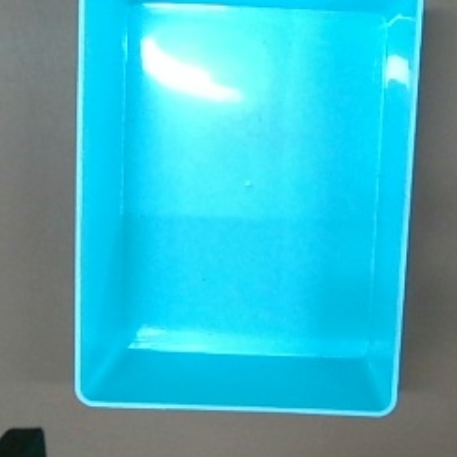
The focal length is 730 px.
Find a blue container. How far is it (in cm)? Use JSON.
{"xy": [246, 193], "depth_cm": 62.8}
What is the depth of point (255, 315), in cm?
64.3
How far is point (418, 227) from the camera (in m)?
0.636
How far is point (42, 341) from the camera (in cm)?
63.9
